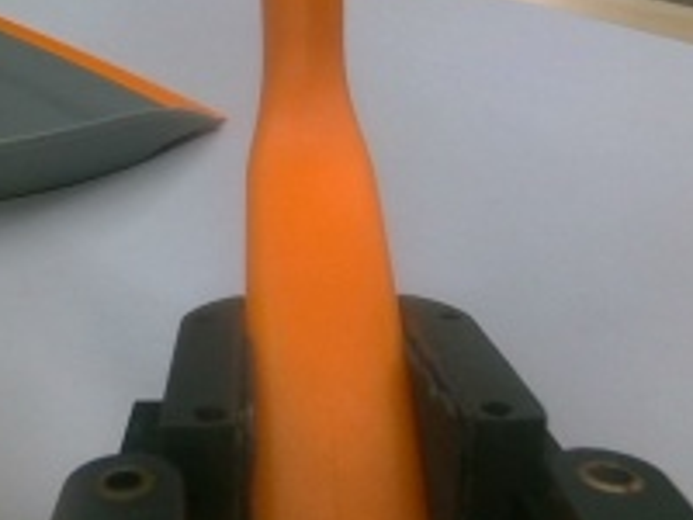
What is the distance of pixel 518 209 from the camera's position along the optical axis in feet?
0.86

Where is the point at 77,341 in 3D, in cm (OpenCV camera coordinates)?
(-7.6, 2.3, 20.5)

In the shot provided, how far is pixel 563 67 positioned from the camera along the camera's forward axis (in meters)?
0.35

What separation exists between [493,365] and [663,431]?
125mm

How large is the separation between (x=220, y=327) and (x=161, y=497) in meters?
0.04

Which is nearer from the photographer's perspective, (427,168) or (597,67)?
(427,168)

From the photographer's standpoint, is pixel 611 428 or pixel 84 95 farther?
pixel 84 95

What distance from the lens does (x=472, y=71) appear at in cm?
34.3

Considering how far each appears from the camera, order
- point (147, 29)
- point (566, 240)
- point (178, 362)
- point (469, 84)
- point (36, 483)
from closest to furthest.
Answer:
point (178, 362) → point (36, 483) → point (566, 240) → point (469, 84) → point (147, 29)

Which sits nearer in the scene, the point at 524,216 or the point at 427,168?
the point at 524,216

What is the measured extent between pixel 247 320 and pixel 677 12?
426 millimetres

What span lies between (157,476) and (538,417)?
0.04 meters

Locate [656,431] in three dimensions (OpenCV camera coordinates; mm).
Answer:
(75, 43, 193)

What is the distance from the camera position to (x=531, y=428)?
7.6 cm

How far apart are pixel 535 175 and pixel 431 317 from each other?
18.7cm

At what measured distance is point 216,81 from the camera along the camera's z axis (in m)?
0.33

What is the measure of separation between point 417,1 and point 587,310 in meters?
0.23

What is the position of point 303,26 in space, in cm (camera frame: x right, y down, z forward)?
(-0.7, -3.3, 11.0)

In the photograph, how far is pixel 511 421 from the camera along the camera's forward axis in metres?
0.08

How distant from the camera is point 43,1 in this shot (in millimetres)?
391

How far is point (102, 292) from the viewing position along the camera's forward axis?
0.22 m

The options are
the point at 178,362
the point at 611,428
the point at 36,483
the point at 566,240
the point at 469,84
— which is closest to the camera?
the point at 178,362

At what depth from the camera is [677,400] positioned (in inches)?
7.93
